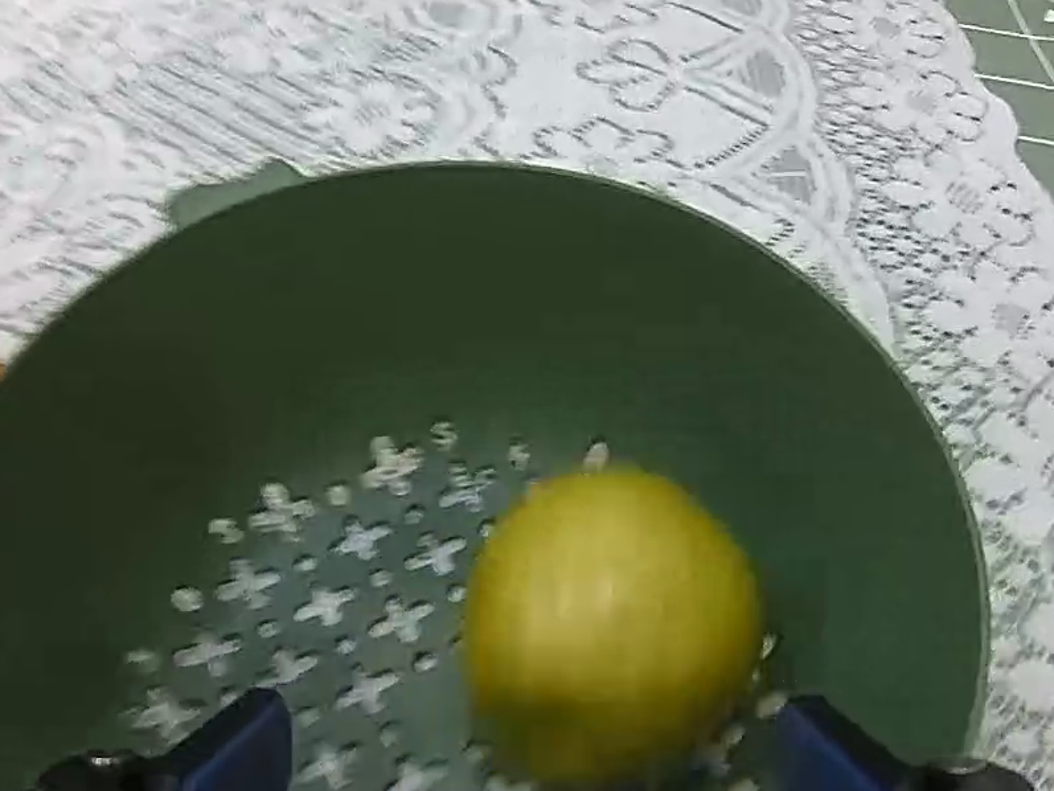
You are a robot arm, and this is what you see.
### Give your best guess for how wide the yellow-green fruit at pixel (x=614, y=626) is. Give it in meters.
0.059 meters

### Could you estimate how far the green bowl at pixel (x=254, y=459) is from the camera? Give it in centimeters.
25.2 centimeters

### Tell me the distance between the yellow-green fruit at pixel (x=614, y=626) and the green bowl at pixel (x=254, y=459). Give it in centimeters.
11.6 centimeters

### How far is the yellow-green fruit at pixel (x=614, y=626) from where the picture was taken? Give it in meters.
0.182 meters

